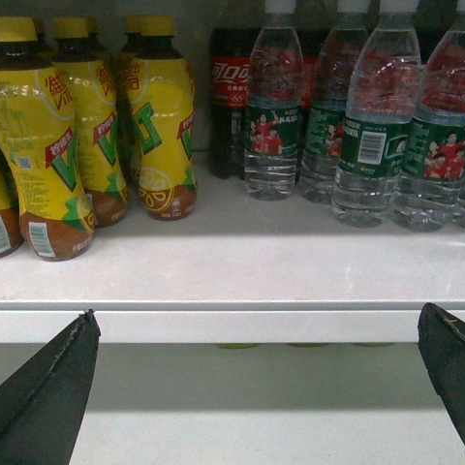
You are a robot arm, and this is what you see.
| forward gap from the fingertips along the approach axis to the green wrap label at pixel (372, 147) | 11.9in |
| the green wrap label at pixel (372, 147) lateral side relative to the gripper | right |
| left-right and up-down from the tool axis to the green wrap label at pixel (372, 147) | right 5.6in; down 1.7in |
